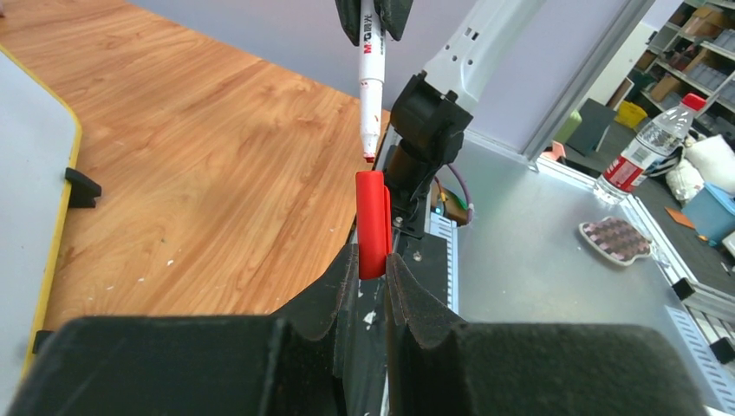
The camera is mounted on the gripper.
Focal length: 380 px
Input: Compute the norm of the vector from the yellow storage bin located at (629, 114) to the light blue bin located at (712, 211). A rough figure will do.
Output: 2.17 meters
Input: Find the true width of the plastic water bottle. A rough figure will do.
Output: 0.07 meters
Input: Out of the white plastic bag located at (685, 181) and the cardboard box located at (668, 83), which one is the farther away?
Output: The cardboard box
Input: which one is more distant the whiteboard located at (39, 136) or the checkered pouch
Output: The checkered pouch
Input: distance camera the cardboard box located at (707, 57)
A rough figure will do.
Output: 4.48 meters
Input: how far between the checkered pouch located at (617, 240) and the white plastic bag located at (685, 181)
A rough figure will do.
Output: 3.99 meters
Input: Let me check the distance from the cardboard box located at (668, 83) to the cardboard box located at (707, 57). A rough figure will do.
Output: 0.45 meters
